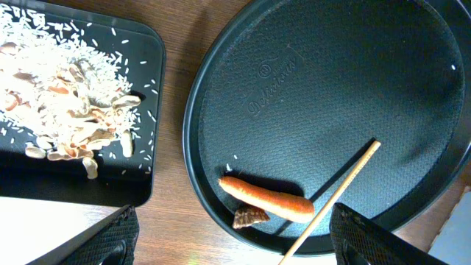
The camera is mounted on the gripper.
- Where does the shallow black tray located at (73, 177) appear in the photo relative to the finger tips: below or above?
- Above.
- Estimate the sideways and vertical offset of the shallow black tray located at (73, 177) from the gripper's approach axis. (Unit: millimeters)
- Left 187 mm, then down 93 mm.
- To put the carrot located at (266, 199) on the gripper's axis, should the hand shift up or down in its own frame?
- Down.
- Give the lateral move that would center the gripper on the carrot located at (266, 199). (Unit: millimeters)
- Right 37 mm.
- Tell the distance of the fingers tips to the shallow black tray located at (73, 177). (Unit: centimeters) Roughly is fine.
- 26 cm.
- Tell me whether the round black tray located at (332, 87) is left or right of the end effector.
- Right.
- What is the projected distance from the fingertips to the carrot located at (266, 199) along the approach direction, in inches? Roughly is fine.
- 6 in.
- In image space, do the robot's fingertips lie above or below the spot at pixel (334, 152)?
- Below.
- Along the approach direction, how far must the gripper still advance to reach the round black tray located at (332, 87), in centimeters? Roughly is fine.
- 20 cm.
